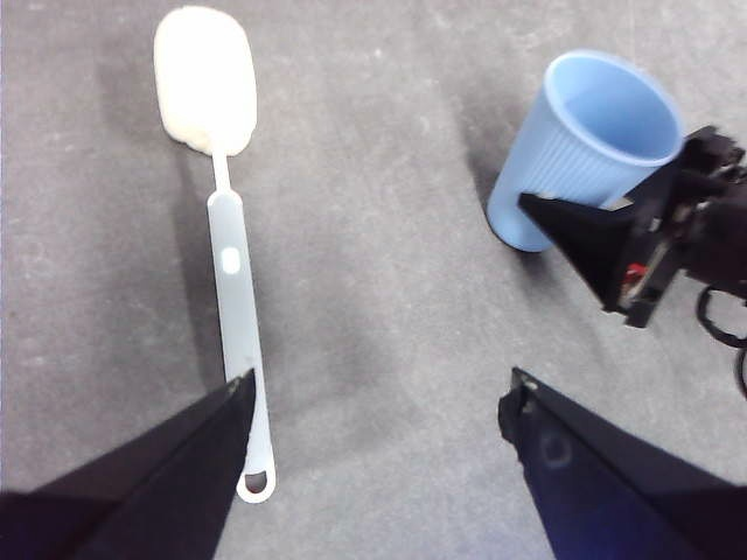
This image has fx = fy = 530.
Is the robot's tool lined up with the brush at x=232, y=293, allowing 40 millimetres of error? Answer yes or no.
no

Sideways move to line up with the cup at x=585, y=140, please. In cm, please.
10.5 centimetres to the right, more or less.

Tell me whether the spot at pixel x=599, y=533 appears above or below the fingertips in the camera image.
In the camera image, the spot at pixel x=599, y=533 is below the fingertips.

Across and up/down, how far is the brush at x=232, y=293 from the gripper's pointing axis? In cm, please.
Go 8.0 centimetres to the left and 3.4 centimetres down.

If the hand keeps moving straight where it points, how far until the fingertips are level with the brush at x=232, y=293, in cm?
It's 14.8 centimetres.

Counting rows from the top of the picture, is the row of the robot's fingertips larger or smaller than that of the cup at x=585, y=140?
The row number is larger for the robot's fingertips.

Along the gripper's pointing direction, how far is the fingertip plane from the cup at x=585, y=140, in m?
0.169 metres along the approach axis.

